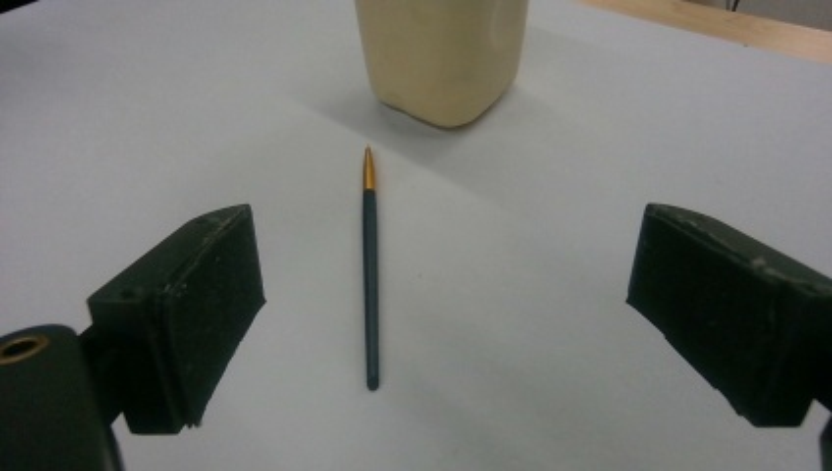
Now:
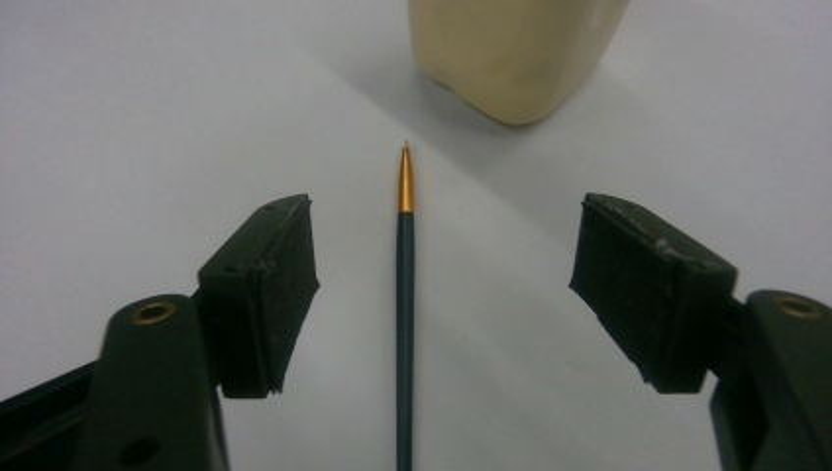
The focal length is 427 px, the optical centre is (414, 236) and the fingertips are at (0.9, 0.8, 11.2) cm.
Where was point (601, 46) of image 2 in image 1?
[510, 66]
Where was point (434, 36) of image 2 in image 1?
[383, 66]
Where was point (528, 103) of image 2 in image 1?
[458, 104]
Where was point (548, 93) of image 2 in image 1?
[472, 96]
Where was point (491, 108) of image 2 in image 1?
[432, 115]
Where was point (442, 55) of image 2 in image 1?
[390, 80]
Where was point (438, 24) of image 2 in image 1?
[384, 56]
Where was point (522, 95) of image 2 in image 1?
[453, 99]
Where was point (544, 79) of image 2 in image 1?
[466, 85]
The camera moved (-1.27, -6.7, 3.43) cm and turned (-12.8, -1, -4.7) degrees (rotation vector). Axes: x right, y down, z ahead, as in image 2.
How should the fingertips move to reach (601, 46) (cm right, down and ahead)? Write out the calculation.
Same point in image 1: (510, 66)
Lens distortion: small
Corrected for the turn = (510, 66) rotated by (12.8, 1, 4.7) degrees = (550, -48)
Shift in y = -48 - 46 = -94 px
Pixels from centre = -48 - 236 = -284 px
Depth = (focal length * move down - pixels from centre * move ahead) / shift = (427 * (-6.7) - (-284) * 3.43) / (-94) = (-2860.9 - (-974.12)) / (-94) = -1886.78 / (-94) = 20.1 cm
Right of the camera: about 8.9 cm
Down from the camera: about -9.1 cm
Offset = (right, down, depth) - fingertips = (8.9, -9.1, 20.1) - (0.9, 0.8, 11.2) = (8.0, -9.9, 8.9) cm
Between the fingers? no
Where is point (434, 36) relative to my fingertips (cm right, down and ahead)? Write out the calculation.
Same point in image 1: (383, 66)
Lens distortion: small
Corrected for the turn = (383, 66) rotated by (12.8, 1, 4.7) degrees = (407, -59)
Shift in y = -59 - 36 = -95 px
Pixels from centre = -59 - 236 = -295 px
Depth = (focal length * move down - pixels from centre * move ahead) / shift = (427 * (-6.7) - (-295) * 3.43) / (-95) = (-2860.9 - (-1011.85)) / (-95) = -1849.05 / (-95) = 19.5 cm
Right of the camera = (x - centre x) * depth / focal length = (434 - 414) * 19.5 / 427 = 0.9 cm
Down from the camera = (y - centre y) * depth / focal length = (36 - 236) * 19.5 / 427 = -9.1 cm
Offset = (right, down, depth) - fingertips = (0.9, -9.1, 19.5) - (0.9, 0.8, 11.2) = (0.0, -9.9, 8.3) cm
Between the fingers? no
